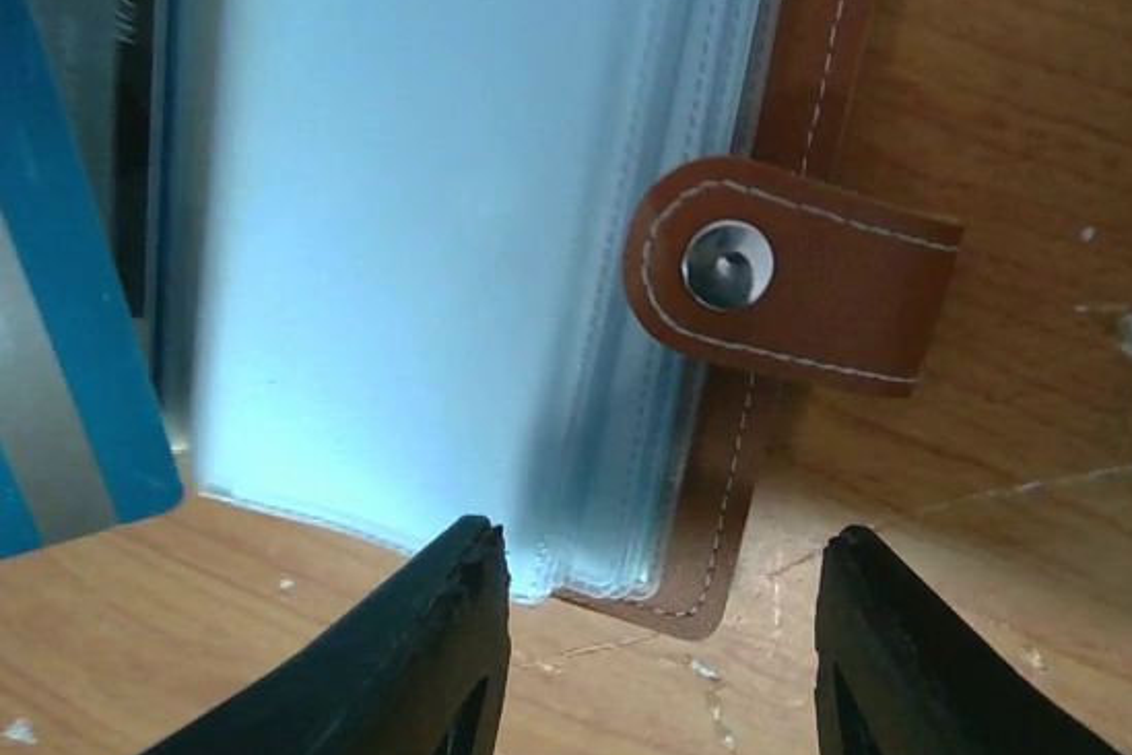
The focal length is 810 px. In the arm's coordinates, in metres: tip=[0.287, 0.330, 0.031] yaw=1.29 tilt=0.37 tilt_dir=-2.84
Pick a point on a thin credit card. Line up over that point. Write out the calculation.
Thin credit card: at (85, 448)
Spot straight below the gripper: (688, 518)
Error right in the picture ≈ -0.075 m
Error up in the picture ≈ 0.011 m
Picture right, in the arm's axes = (cos(yaw), sin(yaw)) = (cos(1.29), sin(1.29)) = (0.277, 0.961)
Picture up, in the arm's axes = (-sin(yaw), cos(yaw)) = (-0.961, 0.277)
Move = error right * picture right + error up * picture up = -0.075 * (0.277, 0.961) + 0.011 * (-0.961, 0.277) = (-0.031, -0.069) m
New position = tip + move = (0.287, 0.330) + (-0.031, -0.069) = (0.256, 0.261) m
Length of the move = sqrt((-0.031)^2 + (-0.069)^2) = 0.076 m
Lined up already (within 0.02 m)? 0.076 >= 0.02, so no
